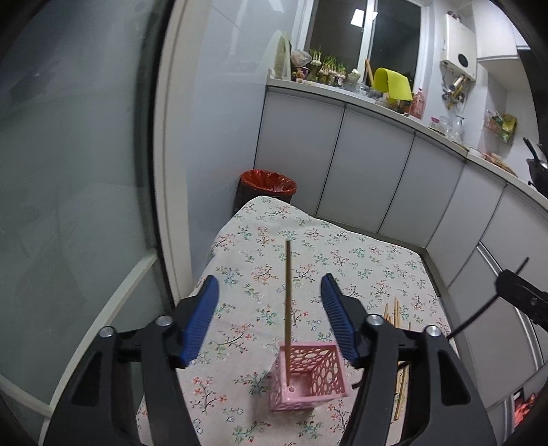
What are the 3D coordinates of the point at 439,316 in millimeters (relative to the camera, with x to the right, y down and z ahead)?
(440, 232, 377)

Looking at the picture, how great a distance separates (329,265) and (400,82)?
1250 mm

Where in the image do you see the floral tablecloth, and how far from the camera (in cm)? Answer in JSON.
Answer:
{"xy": [343, 261], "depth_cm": 51.3}

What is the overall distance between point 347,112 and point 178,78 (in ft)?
3.05

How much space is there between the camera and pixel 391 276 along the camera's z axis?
49.0 cm

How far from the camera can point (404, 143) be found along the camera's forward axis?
86.5 centimetres

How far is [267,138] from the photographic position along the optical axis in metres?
1.03

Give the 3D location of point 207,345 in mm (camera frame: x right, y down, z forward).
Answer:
(-97, 185, 283)

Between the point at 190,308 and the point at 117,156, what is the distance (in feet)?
0.57

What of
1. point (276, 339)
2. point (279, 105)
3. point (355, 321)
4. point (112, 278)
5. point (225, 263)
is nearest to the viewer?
point (355, 321)

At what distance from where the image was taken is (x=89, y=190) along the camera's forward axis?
0.14 m

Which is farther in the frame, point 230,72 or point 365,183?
point 365,183

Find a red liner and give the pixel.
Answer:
[269, 184]

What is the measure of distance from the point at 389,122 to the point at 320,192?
53.9 cm

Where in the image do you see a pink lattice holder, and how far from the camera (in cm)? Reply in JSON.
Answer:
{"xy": [308, 374], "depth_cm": 26.4}

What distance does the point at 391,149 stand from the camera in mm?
900

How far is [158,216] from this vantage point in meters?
0.23

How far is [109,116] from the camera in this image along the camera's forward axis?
12.8 cm

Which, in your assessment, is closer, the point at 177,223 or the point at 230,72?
the point at 177,223

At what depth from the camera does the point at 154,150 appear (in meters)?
0.19
